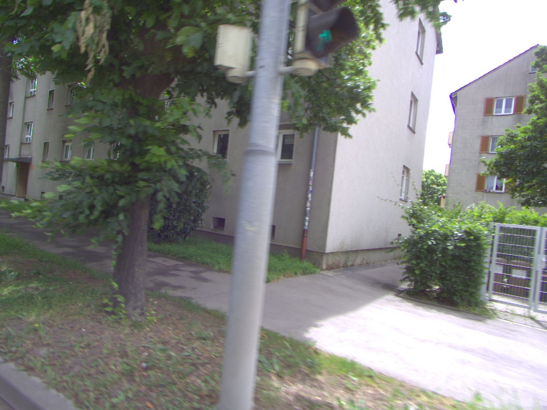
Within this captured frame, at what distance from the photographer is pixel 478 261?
6.81 metres

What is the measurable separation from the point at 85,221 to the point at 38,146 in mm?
20135

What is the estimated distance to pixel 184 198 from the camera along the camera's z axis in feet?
13.1

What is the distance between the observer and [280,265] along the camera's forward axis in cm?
741

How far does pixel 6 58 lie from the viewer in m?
2.71

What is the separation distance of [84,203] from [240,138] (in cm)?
753

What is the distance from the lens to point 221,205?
10428 mm

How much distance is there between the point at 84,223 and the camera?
114 inches

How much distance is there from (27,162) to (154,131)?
2102 centimetres

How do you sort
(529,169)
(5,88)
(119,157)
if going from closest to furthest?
(119,157), (5,88), (529,169)

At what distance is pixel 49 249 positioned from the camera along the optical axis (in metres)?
6.94

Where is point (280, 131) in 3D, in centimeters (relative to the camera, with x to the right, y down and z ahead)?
(4, -44, 212)

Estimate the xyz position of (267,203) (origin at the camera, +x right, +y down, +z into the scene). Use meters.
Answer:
(-0.04, -0.01, 2.14)

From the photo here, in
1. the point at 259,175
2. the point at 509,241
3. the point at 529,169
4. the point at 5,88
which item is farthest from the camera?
the point at 529,169

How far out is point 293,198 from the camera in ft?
29.3

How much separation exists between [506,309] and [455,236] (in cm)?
188

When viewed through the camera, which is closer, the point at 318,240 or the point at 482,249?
the point at 482,249

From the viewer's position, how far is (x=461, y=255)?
694 centimetres

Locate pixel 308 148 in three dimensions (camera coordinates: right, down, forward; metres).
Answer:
(0.89, -1.39, 8.76)

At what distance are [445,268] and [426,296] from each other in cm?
80

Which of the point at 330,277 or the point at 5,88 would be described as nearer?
the point at 5,88

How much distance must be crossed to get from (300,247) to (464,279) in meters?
3.66

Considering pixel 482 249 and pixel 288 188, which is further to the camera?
pixel 288 188
